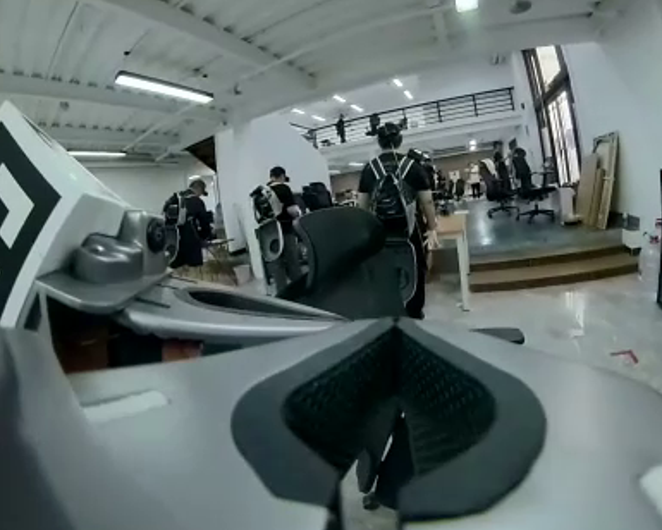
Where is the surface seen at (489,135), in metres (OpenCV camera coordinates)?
(3.515, -2.842, 4.615)

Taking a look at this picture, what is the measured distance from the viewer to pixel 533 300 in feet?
6.331

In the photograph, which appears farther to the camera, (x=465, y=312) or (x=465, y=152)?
(x=465, y=152)

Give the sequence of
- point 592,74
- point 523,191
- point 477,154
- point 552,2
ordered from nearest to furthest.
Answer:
point 552,2, point 592,74, point 523,191, point 477,154

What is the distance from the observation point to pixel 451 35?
6.558 ft

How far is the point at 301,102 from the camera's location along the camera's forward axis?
132.51 inches

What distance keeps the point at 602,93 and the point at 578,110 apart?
2.923ft

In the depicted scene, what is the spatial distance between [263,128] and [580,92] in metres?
5.368

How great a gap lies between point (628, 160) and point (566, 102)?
8.657 ft

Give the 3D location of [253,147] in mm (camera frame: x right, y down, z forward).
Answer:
(-1402, -1925, 4227)

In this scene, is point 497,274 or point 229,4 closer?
point 229,4

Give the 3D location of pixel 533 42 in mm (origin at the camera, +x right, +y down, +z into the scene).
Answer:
(2172, -2412, 1594)

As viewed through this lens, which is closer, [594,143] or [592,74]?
[592,74]

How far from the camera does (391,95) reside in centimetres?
466.8

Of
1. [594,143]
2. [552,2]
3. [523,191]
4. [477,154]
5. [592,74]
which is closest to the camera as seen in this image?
[552,2]

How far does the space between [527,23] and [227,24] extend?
10.634ft

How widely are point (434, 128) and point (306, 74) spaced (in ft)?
11.056

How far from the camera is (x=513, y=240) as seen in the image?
2854 mm

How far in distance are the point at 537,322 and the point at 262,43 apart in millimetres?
3645

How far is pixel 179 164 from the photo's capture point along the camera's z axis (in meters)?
5.543

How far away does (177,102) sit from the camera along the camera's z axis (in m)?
3.187

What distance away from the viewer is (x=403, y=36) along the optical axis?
2097mm

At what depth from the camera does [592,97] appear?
5.947 ft
